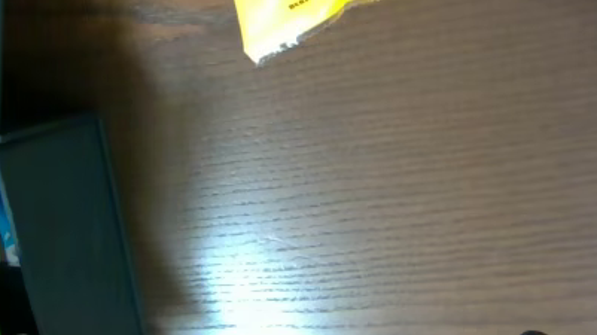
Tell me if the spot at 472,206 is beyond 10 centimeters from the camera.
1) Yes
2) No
1) Yes

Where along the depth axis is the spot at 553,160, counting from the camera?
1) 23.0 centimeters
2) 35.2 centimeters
1) 23.0 centimeters

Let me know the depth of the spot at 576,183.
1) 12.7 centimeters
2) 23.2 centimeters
2) 23.2 centimeters

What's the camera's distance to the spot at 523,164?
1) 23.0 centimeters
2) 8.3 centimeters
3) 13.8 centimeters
1) 23.0 centimeters

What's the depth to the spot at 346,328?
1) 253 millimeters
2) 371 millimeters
1) 253 millimeters

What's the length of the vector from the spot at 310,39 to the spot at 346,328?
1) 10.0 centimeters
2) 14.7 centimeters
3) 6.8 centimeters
2) 14.7 centimeters

